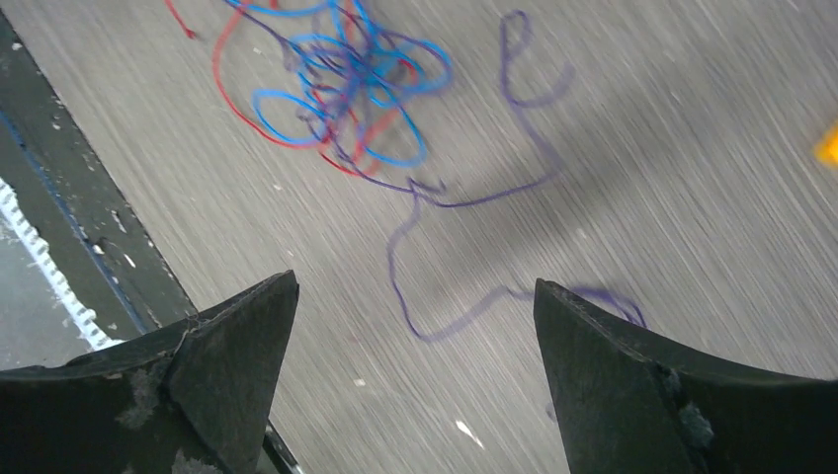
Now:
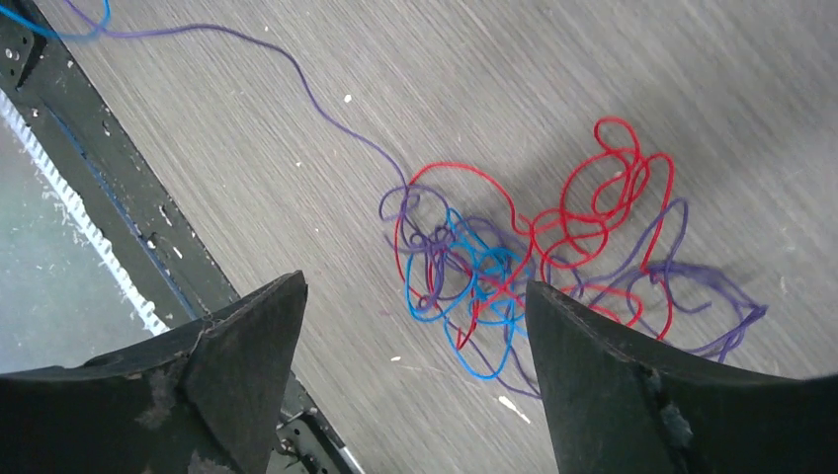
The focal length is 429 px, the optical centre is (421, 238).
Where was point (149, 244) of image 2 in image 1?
[96, 249]
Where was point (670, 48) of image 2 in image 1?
[632, 133]
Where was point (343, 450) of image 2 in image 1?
[295, 468]
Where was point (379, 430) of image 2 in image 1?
[336, 449]
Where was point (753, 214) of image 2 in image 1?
[685, 278]
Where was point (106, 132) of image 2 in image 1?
[54, 126]
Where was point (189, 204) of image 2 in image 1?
[149, 213]
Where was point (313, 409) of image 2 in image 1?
[269, 428]
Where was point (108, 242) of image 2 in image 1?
[43, 242]
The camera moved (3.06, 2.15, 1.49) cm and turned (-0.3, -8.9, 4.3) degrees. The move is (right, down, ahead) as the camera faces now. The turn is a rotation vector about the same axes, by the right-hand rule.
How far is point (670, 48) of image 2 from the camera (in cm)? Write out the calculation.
Same point in image 1: (632, 133)
Lens distortion: small
Without the rotation = (632, 133) rotated by (0.3, 8.9, -4.3) degrees = (713, 101)
Parallax in y = 101 − 48 = 53 px
Pixels from centre = 101 − 238 = -137 px
Depth = (focal length × move down − pixels from centre × move ahead) ÷ parallax = (429 × 2.15 − (-137) × 1.49) ÷ 53 = (922.35 − (-204.13)) ÷ 53 = 1126.48 ÷ 53 = 21.3 cm
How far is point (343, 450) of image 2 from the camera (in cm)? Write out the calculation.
Same point in image 1: (295, 468)
Lens distortion: small
Without the rotation = (295, 468) rotated by (0.3, 8.9, -4.3) degrees = (382, 464)
Parallax in x = 382 − 343 = 39 px
Pixels from centre = 382 − 421 = -39 px
Depth = (focal length × move right − pixels from centre × move ahead) ÷ parallax = (429 × 3.06 − (-39) × 1.49) ÷ 39 = (1312.74 − (-58.11)) ÷ 39 = 1370.85 ÷ 39 = 35.1 cm
